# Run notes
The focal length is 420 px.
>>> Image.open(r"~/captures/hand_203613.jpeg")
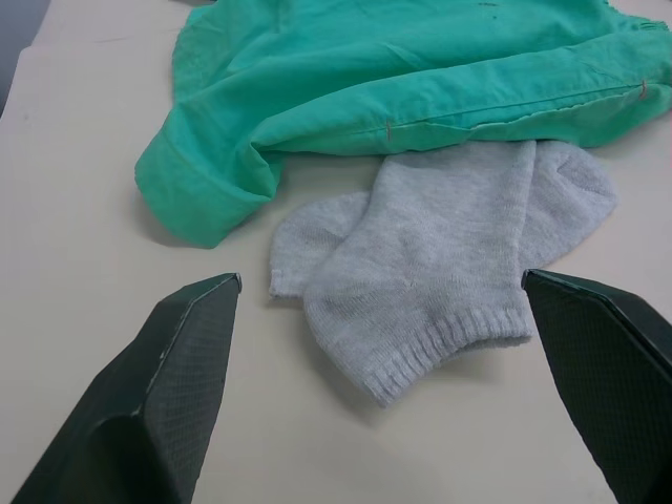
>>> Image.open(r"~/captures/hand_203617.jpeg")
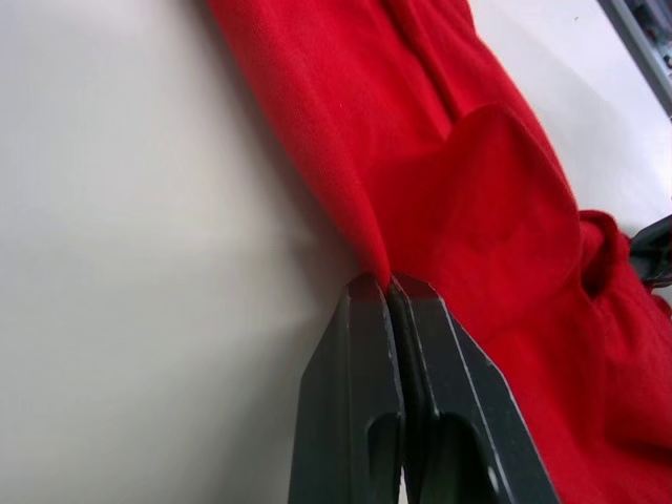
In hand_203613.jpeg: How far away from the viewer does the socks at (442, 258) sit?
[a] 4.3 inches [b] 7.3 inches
[b]

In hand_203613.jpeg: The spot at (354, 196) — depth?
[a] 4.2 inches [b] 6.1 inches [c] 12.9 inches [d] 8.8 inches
[d]

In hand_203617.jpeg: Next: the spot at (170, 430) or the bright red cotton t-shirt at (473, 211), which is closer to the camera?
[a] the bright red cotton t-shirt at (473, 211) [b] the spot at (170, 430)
[b]

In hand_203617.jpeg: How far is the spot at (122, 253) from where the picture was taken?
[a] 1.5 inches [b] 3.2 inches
[b]

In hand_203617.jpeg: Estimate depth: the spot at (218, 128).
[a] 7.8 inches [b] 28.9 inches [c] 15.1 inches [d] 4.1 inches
[d]

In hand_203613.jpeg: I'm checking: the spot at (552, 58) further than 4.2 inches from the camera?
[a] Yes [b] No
[a]

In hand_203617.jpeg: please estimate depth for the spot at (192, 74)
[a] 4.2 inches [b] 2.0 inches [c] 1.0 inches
[a]

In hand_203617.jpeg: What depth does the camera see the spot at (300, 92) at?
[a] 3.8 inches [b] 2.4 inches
[a]

